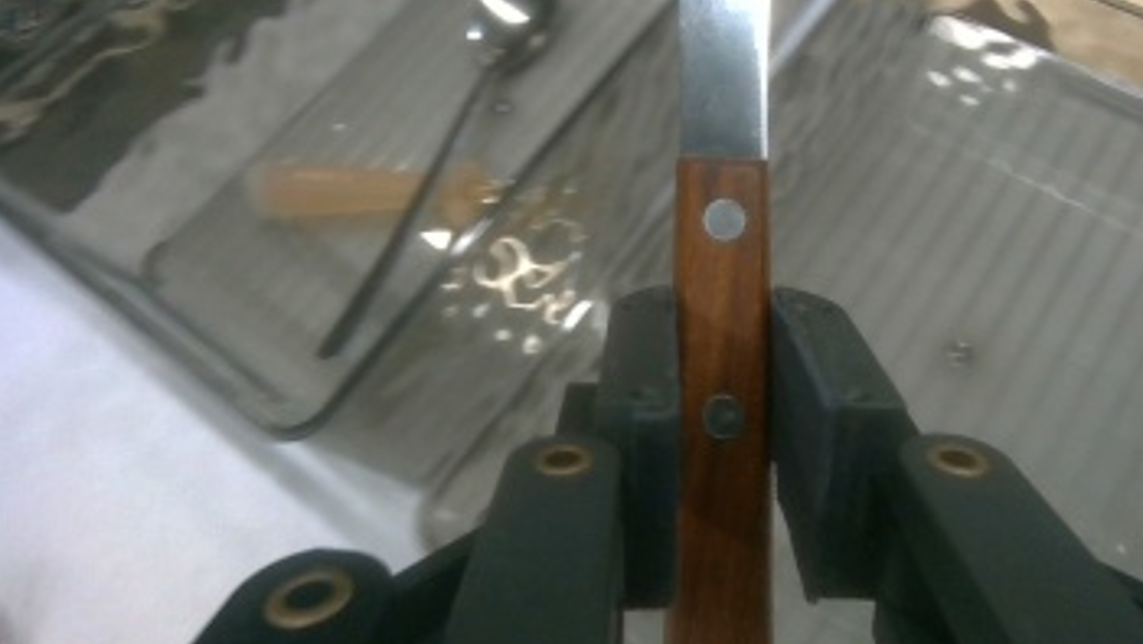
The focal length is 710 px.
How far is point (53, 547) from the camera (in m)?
0.221
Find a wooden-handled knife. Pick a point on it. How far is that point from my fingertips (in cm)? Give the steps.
Where the fingertips would meet: pixel (715, 339), depth ≈ 11.2 cm
Wooden-handled knife: pixel (720, 616), depth ≈ 8.3 cm
Forward = object depth - fingertip depth = 8.3 - 11.2 = -2.9 cm
Right of the fingertips ≈ -0.2 cm
Down from the fingertips ≈ 3.1 cm
Straight-line distance = sqrt(forward^2 + right^2 + down^2) = sqrt((-2.9)^2 + (-0.2)^2 + 3.1^2) = 4.2 cm
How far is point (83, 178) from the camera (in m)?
0.229
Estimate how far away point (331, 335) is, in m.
0.242
